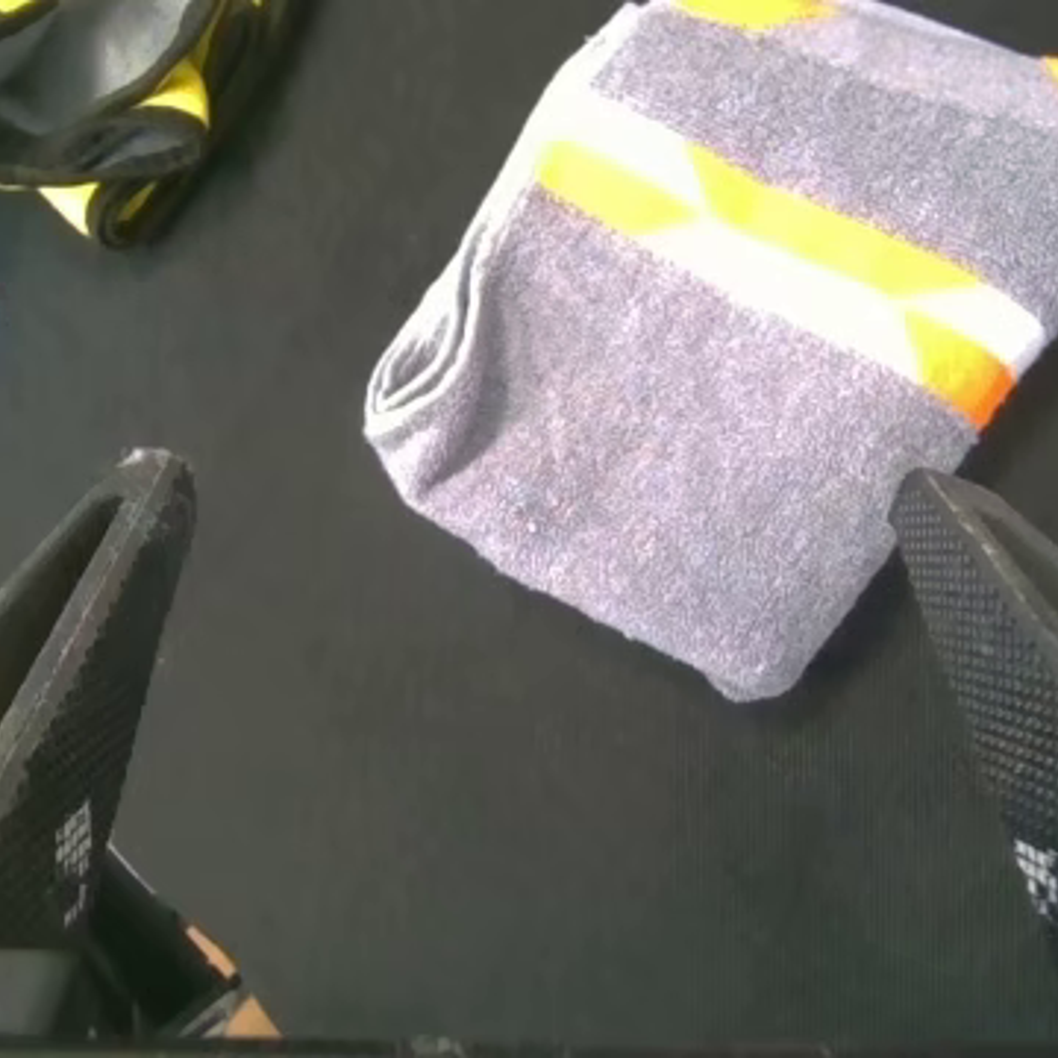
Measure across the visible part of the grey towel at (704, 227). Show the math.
Actual size ≈ 16.4 cm
Edge pixels: (537, 109), (983, 425)
Size in the image = sqrt((983 - 537)^2 + (425 - 109)^2) = 547 px
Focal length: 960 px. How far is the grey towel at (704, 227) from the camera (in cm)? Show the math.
Distance = focal length * actual size / size in the image = 960 * 16.4 / 547 = 28.8 cm
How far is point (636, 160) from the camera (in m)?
0.290
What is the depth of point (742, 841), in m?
0.323
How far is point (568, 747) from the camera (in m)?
0.344
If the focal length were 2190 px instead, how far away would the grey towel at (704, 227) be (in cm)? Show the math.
Distance = focal length * actual size / size in the image = 2190 * 16.4 / 547 = 65.7 cm
